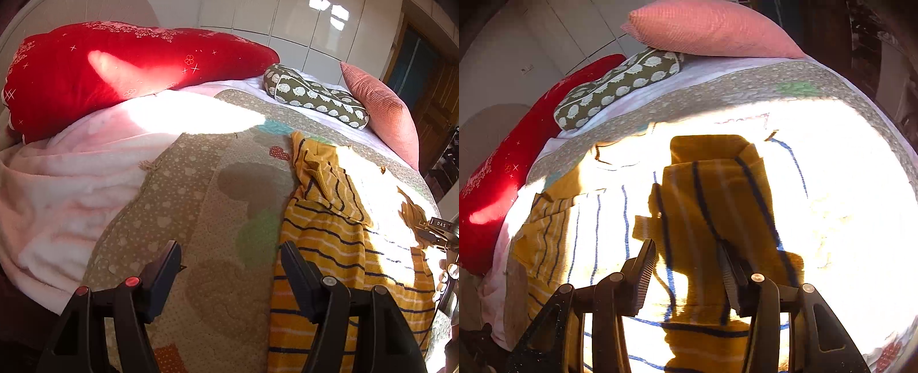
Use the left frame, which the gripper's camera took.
1. The surface at <285, 37> or the patterned quilt at <220, 203>, which one's closer?
patterned quilt at <220, 203>
2. Compute the depth difference, the red pillow at <111, 72> minus the surface at <370, 287>. Report lengths in mm.
136
3. The surface at <178, 124> is how far from the camera? Report lengths in mm.
365
4. Work out how far the pink cushion at <382, 112> is from the camera's viewpoint. Report lengths in mm.
416
5. What depth would a depth sensor at the camera report for the green patterned bolster at <318, 96>? Report lengths in mm.
517
6. At what distance from the camera does the surface at <122, 72> appear? Report lengths in mm.
329
